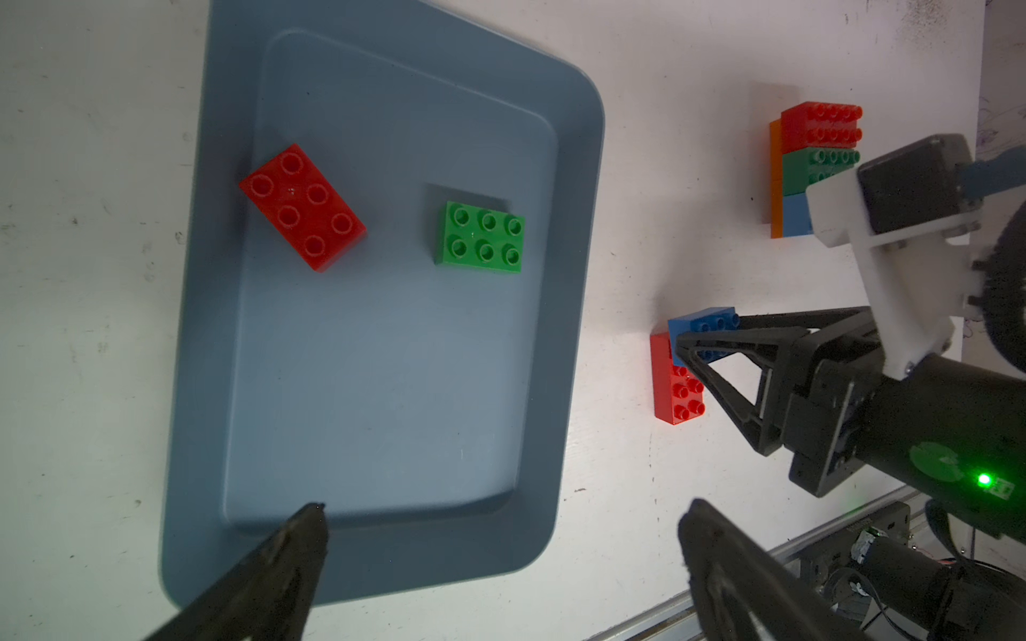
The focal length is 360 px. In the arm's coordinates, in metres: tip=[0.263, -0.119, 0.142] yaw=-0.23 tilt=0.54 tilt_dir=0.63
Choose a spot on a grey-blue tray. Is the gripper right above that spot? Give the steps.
Grey-blue tray: pixel (388, 388)
Where the gripper would land: (426, 389)
Gap right in the picture ~ -0.022 m
Gap up in the picture ~ 0.003 m
Picture right, in the arm's axes = (cos(yaw), sin(yaw)) = (cos(-0.23), sin(-0.23)) = (0.974, -0.228)
Picture up, in the arm's axes = (-sin(yaw), cos(yaw)) = (0.228, 0.974)
Move = gap right * picture right + gap up * picture up = -0.022 * (0.974, -0.228) + 0.003 * (0.228, 0.974) = (-0.021, 0.008) m
Target = tip + move = (0.263, -0.119) + (-0.021, 0.008) = (0.242, -0.111) m
Length of the move = sqrt((-0.021)**2 + 0.008**2) = 0.022 m
Lined up (within 0.02 m)? 0.022 >= 0.02, so no
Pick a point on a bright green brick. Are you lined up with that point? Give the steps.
Bright green brick: pixel (482, 239)
Where the gripper would land: (426, 389)
Gap right in the picture ~ 0.030 m
Gap up in the picture ~ 0.084 m
Picture right, in the arm's axes = (cos(yaw), sin(yaw)) = (cos(-0.23), sin(-0.23)) = (0.974, -0.228)
Picture up, in the arm's axes = (-sin(yaw), cos(yaw)) = (0.228, 0.974)
Move = gap right * picture right + gap up * picture up = 0.030 * (0.974, -0.228) + 0.084 * (0.228, 0.974) = (0.048, 0.075) m
Target = tip + move = (0.263, -0.119) + (0.048, 0.075) = (0.311, -0.044) m
Length of the move = sqrt(0.048**2 + 0.075**2) = 0.089 m
Lined up (within 0.02 m)? 0.089 >= 0.02, so no
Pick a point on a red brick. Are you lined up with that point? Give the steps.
Red brick: pixel (303, 206)
Where the gripper would land: (426, 389)
Gap right in the picture ~ -0.060 m
Gap up in the picture ~ 0.094 m
Picture right, in the arm's axes = (cos(yaw), sin(yaw)) = (cos(-0.23), sin(-0.23)) = (0.974, -0.228)
Picture up, in the arm's axes = (-sin(yaw), cos(yaw)) = (0.228, 0.974)
Move = gap right * picture right + gap up * picture up = -0.060 * (0.974, -0.228) + 0.094 * (0.228, 0.974) = (-0.037, 0.105) m
Target = tip + move = (0.263, -0.119) + (-0.037, 0.105) = (0.226, -0.014) m
Length of the move = sqrt((-0.037)**2 + 0.105**2) = 0.111 m
Lined up (within 0.02 m)? 0.111 >= 0.02, so no
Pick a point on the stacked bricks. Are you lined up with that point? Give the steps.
Stacked bricks: pixel (805, 172)
Where the gripper would land: (426, 389)
Gap right in the picture ~ 0.295 m
Gap up in the picture ~ 0.144 m
Picture right, in the arm's axes = (cos(yaw), sin(yaw)) = (cos(-0.23), sin(-0.23)) = (0.974, -0.228)
Picture up, in the arm's axes = (-sin(yaw), cos(yaw)) = (0.228, 0.974)
Move = gap right * picture right + gap up * picture up = 0.295 * (0.974, -0.228) + 0.144 * (0.228, 0.974) = (0.320, 0.073) m
Target = tip + move = (0.263, -0.119) + (0.320, 0.073) = (0.583, -0.046) m
Length of the move = sqrt(0.320**2 + 0.073**2) = 0.328 m
Lined up (within 0.02 m)? 0.328 >= 0.02, so no
